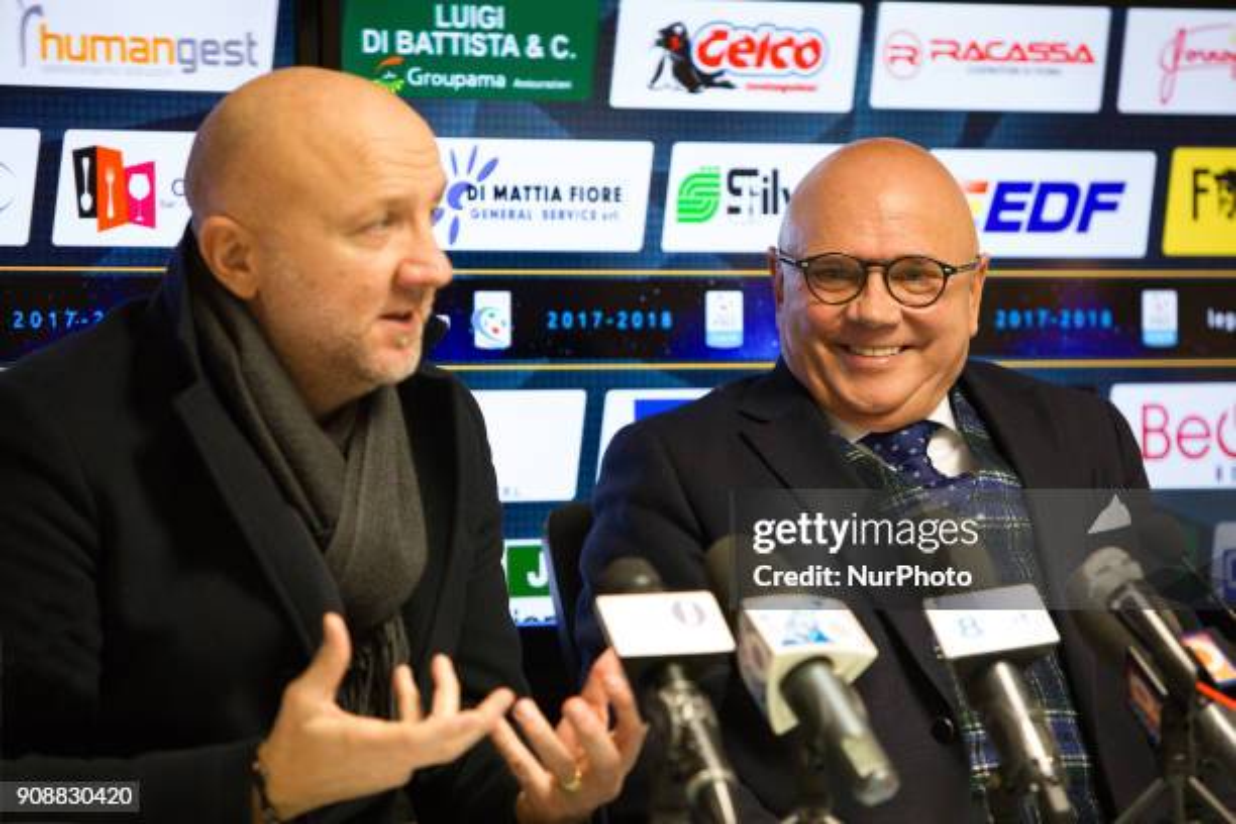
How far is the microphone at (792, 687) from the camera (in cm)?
208.9
